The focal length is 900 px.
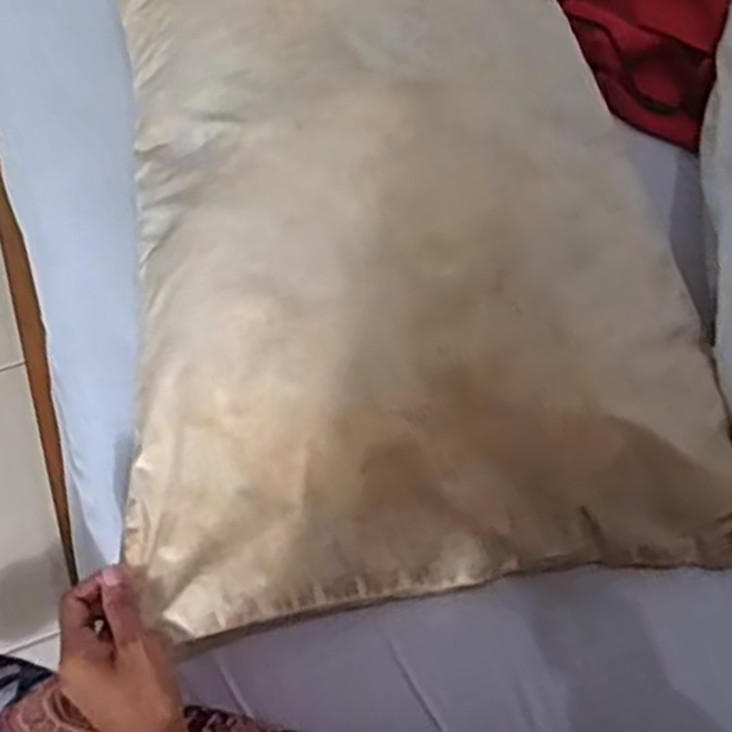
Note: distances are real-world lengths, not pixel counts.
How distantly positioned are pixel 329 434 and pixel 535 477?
0.14 m

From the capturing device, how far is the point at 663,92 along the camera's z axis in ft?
2.80

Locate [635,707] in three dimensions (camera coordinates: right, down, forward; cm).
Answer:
(16.9, 21.3, 61.5)

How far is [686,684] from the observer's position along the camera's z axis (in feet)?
2.02

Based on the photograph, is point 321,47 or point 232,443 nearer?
point 232,443

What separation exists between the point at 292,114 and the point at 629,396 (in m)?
0.30

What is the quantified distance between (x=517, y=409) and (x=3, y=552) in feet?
2.97

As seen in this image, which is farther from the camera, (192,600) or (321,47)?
(321,47)

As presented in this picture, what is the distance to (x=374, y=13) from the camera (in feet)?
2.26

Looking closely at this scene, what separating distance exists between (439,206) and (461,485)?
0.19 meters

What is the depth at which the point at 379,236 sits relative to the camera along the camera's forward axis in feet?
1.99

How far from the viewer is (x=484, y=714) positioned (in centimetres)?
61.5

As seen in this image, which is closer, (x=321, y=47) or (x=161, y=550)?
(x=161, y=550)

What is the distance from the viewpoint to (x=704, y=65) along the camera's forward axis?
84.1 cm

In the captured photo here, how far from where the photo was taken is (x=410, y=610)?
2.034 ft

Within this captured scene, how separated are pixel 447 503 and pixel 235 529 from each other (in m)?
0.14

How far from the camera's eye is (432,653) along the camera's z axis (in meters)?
0.62

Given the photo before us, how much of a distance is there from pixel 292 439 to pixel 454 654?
0.18 metres

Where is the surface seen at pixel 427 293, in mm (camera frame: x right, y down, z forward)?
(40, -50, 601)

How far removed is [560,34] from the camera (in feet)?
2.52

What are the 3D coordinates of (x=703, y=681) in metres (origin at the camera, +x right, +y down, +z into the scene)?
(0.212, 0.196, 0.613)
